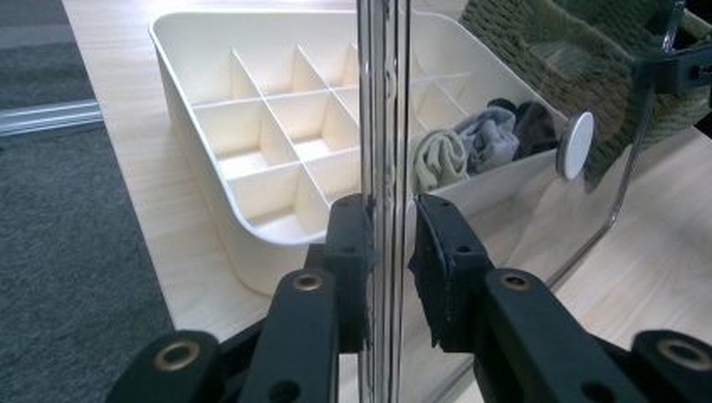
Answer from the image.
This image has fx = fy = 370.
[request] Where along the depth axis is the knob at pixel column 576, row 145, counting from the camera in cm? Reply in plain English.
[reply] The camera is 28.9cm from the knob at pixel column 576, row 145.
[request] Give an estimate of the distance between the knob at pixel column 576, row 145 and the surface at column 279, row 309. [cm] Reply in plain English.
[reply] My estimate is 30.1cm.
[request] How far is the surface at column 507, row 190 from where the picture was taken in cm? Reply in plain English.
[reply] 27.3cm.
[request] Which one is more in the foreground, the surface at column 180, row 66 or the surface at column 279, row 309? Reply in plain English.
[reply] That would be the surface at column 279, row 309.
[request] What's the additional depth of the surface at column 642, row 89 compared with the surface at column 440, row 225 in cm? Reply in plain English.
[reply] Around 18.3cm deeper.
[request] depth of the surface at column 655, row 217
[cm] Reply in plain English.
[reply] Depth: 40.4cm.
